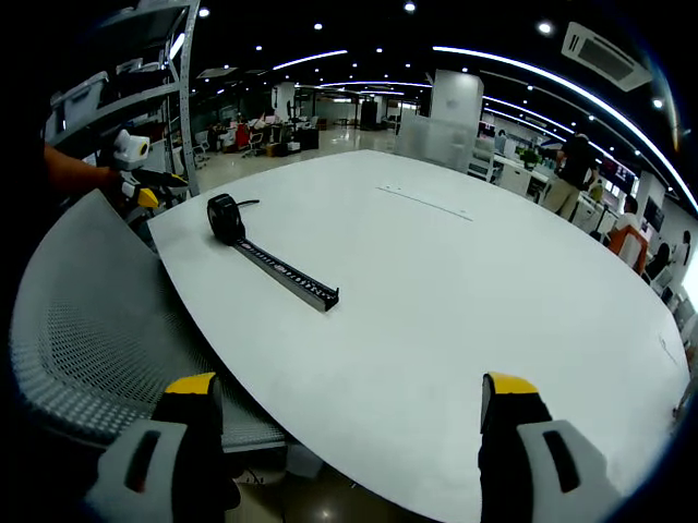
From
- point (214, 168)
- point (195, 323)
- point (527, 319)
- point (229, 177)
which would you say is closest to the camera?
point (195, 323)

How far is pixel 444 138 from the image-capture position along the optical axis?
1114mm

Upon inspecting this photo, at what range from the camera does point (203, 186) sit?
9.064ft

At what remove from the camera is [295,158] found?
3.85 meters

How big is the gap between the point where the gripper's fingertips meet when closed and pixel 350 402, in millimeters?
93

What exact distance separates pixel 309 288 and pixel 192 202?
1.862ft

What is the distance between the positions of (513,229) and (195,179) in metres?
1.36

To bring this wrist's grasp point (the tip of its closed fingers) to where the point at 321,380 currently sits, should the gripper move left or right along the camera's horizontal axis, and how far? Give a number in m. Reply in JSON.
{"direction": "left", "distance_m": 0.035}

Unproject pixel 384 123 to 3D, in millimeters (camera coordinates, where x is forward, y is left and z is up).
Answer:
(5253, -850, 3898)

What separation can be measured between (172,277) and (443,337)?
1.398 ft

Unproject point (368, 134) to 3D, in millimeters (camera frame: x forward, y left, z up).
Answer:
(4979, -379, 3314)

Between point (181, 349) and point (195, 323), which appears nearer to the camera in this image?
point (181, 349)

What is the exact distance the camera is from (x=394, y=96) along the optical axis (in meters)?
4.90

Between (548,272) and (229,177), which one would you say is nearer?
(548,272)

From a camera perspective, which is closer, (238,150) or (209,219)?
(209,219)

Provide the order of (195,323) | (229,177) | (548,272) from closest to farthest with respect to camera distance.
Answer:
(195,323) → (548,272) → (229,177)

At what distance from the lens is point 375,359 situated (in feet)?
0.76

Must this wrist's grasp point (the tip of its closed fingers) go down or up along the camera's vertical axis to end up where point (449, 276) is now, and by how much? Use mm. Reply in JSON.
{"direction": "up", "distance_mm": 50}

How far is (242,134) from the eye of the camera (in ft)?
13.38

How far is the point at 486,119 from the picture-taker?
4.58 m

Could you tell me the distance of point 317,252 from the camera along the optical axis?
0.38 metres

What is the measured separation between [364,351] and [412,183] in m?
0.65

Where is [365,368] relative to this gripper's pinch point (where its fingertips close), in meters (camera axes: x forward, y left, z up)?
(0.097, -0.010, -0.041)

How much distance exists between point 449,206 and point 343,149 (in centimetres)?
421.9

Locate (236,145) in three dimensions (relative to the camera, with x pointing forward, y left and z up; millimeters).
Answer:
(4268, 2687, 2854)

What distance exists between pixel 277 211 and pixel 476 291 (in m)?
0.44

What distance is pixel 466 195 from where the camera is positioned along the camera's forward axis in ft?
2.32
